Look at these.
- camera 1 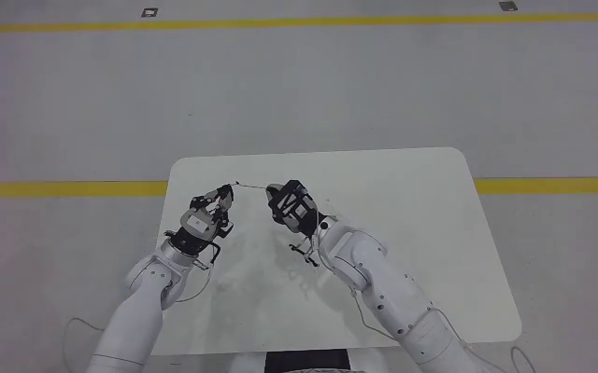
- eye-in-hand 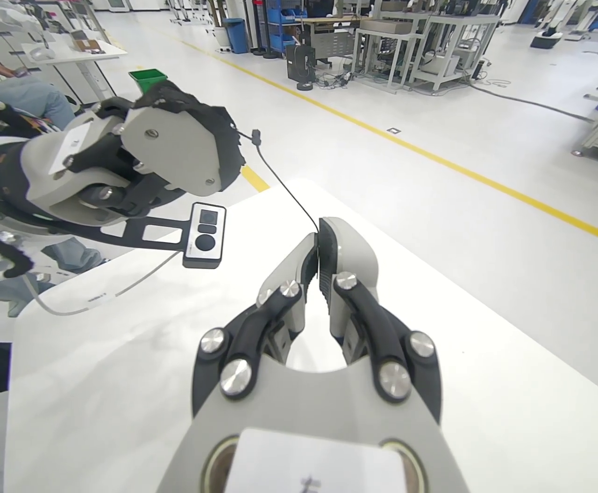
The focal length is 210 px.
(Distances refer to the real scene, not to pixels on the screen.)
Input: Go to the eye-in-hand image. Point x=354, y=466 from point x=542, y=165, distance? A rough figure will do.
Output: The distance is about 2817mm.
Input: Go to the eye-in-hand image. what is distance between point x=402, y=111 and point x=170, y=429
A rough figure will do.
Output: Close to 3269mm.
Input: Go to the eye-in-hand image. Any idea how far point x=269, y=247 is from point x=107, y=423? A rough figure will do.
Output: Somewhere around 312mm.
